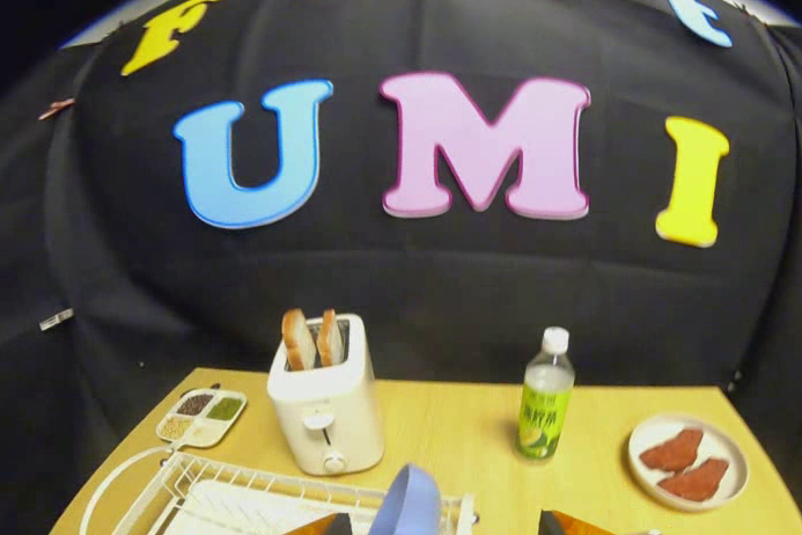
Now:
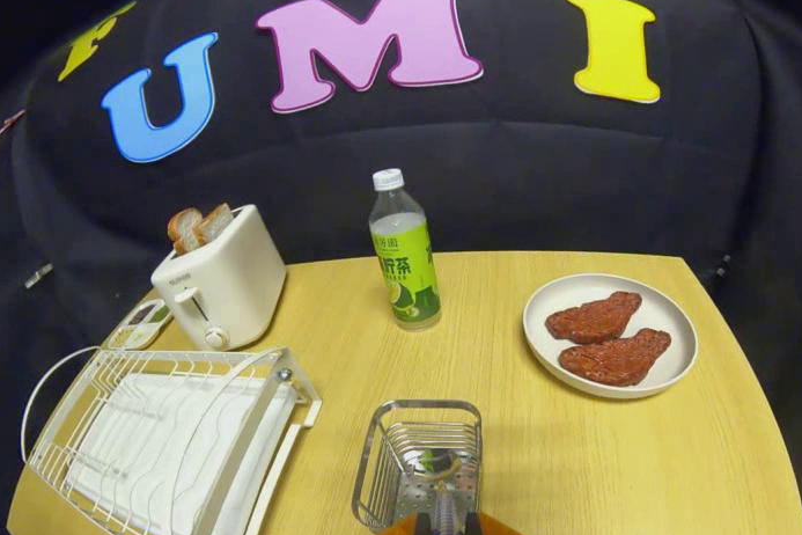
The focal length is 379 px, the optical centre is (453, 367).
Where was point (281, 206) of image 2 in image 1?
[374, 318]
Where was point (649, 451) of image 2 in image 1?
out of view
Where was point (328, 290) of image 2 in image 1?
[429, 416]
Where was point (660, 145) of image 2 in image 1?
[707, 284]
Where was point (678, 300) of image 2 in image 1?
[727, 431]
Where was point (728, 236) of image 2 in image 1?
[742, 357]
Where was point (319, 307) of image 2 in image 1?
[428, 435]
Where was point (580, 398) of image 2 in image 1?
[675, 514]
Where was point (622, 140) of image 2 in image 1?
[680, 283]
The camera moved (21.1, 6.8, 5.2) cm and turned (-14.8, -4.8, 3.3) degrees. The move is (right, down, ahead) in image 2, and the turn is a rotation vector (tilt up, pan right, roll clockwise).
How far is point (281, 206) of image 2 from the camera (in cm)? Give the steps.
Same point in image 1: (374, 318)
Lens distortion: too large to triangulate
Estimated depth ≈ 60.8 cm
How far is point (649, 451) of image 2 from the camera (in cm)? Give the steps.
Same point in image 1: out of view, so can't triangulate
Estimated depth ≈ 30.5 cm
